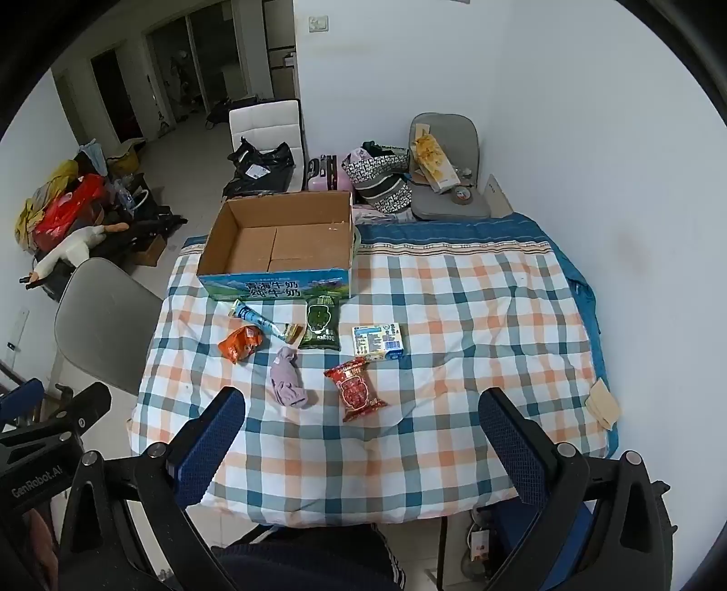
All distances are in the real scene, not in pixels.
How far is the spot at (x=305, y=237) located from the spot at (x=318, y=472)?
Close to 53.9 centimeters.
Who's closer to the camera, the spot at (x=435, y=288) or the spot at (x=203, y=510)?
The spot at (x=435, y=288) is closest.
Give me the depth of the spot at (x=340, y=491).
The depth is 39.3 centimeters.
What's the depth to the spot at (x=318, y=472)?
Roughly 41.0 centimeters from the viewpoint.
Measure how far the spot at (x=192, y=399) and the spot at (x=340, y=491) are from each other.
That's roughly 34.2 centimeters.
